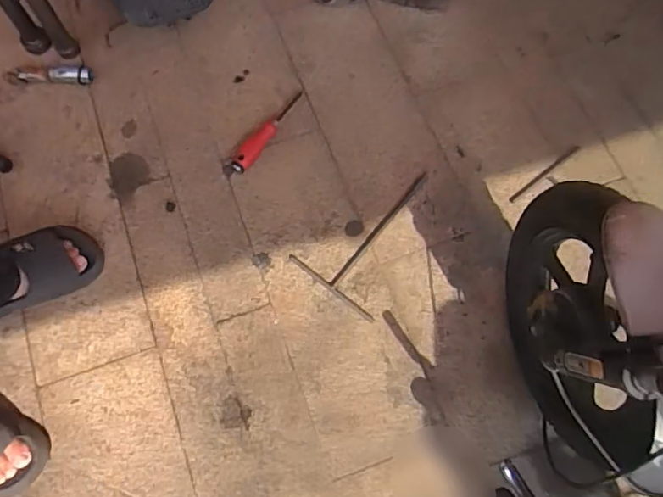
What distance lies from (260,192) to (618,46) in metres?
0.838

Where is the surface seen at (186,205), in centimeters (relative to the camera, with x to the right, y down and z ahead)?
(-26.1, -7.7, 99.9)

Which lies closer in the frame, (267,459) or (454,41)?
(267,459)

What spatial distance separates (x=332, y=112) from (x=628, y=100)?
60.5cm

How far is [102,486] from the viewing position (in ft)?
2.733

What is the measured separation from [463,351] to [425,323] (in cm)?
7.6

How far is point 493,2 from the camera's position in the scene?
3.866 ft

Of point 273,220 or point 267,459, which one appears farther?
point 273,220

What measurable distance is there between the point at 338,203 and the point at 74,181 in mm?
485

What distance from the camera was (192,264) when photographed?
95.9 cm

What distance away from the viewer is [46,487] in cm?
83.2

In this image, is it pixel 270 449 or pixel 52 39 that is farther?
pixel 52 39

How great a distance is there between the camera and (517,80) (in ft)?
3.646

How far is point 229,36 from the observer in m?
1.141

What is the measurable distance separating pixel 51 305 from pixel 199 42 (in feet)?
1.925

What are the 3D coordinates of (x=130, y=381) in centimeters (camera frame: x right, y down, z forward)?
(-32.4, 21.3, 89.0)

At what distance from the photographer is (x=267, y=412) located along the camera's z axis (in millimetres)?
874

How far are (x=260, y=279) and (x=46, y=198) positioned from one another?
419 mm

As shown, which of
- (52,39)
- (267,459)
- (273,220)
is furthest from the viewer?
(52,39)

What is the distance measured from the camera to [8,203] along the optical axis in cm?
99.2

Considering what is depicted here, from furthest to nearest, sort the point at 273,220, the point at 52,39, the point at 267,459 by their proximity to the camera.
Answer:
the point at 52,39 > the point at 273,220 > the point at 267,459

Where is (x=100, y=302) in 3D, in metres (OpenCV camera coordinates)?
(-0.392, 0.091, 0.937)

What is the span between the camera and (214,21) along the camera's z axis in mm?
1147
